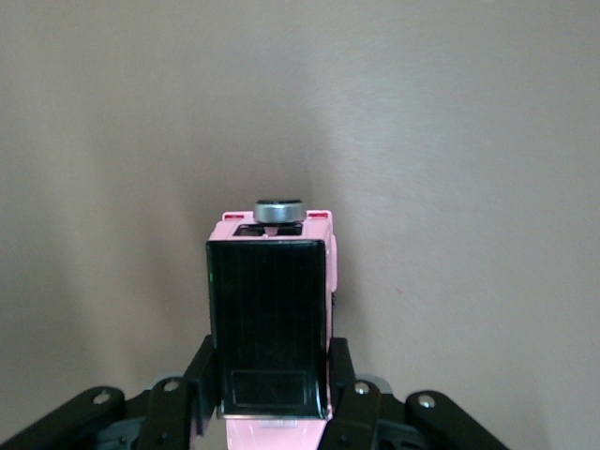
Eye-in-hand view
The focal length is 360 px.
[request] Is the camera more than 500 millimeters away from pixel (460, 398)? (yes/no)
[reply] No
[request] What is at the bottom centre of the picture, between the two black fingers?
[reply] It looks like a pink plastic toy or device with a dark, glossy panel on it and a silver knob-like part at the top.
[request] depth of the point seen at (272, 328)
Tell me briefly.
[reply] About 127 millimeters from the camera.
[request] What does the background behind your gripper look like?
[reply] It is a plain, greyish-beige surface with soft shadows and nothing else on it.
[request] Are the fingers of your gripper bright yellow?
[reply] No, your gripper's fingers are black, with silver-coloured screws.
